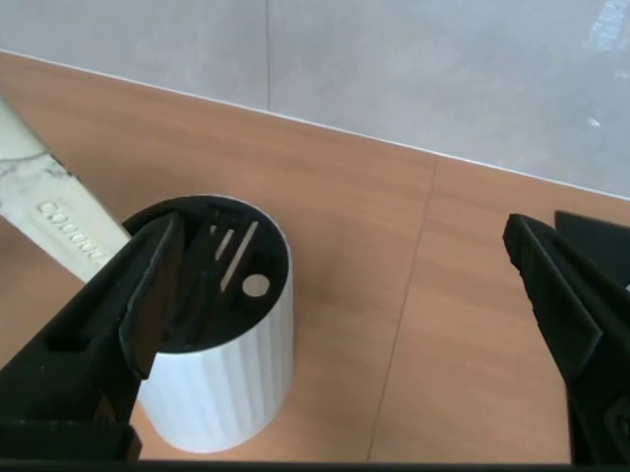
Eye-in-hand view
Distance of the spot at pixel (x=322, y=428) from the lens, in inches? 17.0
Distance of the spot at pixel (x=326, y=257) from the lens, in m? 0.587
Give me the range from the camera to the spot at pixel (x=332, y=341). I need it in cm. 50.0
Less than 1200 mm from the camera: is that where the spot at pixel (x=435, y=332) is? yes
